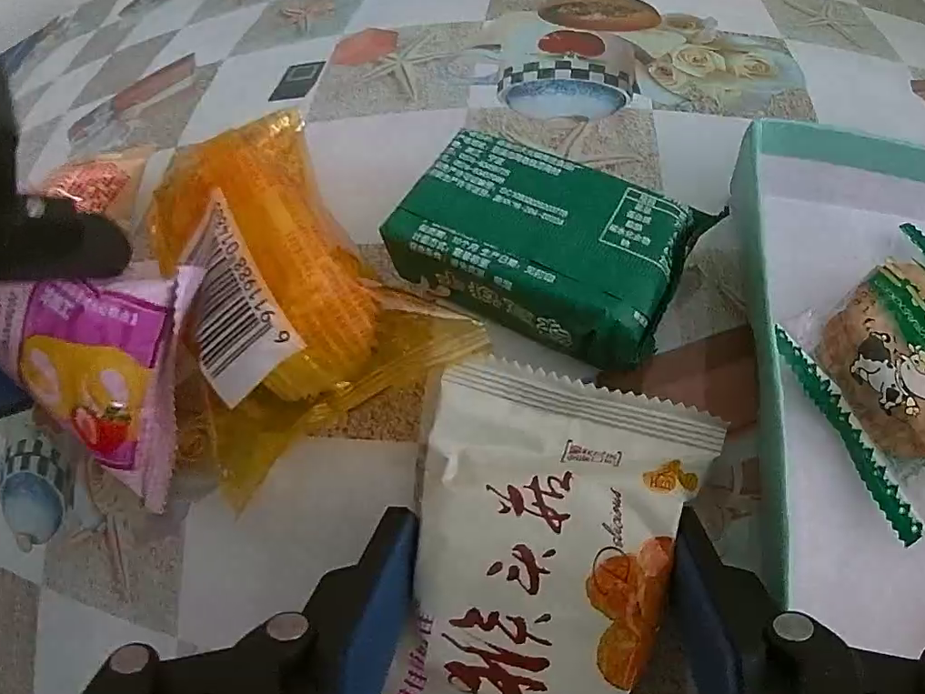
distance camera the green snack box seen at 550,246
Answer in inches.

5.1 inches

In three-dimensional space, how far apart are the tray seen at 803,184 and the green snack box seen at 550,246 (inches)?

3.4 inches

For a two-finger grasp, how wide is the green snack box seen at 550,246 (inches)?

1.8 inches

